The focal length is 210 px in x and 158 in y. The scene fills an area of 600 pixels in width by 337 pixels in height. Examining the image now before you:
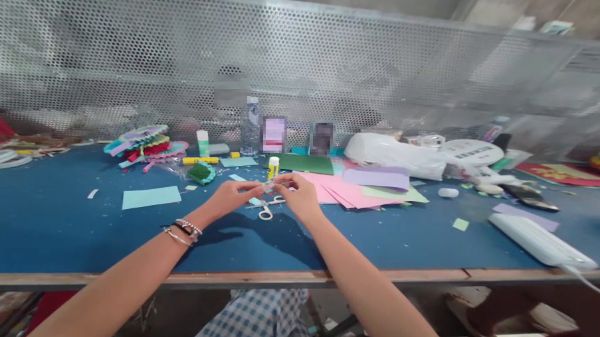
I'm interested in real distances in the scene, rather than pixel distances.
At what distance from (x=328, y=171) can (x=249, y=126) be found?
1.070ft

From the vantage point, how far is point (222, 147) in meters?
0.667

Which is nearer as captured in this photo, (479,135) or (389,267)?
(389,267)

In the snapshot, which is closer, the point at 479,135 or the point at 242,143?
the point at 242,143

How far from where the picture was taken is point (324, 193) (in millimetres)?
526

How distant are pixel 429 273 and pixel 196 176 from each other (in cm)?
52.9

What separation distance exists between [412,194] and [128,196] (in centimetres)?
67.9

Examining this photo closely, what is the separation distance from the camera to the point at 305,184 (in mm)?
365

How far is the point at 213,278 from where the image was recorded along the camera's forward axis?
0.258 meters

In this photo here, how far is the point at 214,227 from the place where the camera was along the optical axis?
354mm

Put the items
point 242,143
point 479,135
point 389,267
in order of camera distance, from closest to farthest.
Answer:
point 389,267 → point 242,143 → point 479,135

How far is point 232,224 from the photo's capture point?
1.206ft

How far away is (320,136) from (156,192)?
22.51 inches

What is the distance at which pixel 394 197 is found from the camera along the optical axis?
0.557 m

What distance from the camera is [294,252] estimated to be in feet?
1.063

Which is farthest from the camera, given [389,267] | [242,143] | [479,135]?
[479,135]

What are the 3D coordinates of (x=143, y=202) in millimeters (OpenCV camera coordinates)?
(-323, 91, 377)

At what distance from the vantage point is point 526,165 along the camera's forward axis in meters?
1.034

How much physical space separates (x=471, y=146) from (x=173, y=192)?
0.919 metres

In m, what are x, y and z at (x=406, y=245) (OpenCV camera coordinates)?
(0.192, 0.190, 0.404)

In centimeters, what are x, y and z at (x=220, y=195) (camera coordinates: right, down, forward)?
(-13.0, 5.9, 32.2)

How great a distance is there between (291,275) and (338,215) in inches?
7.95
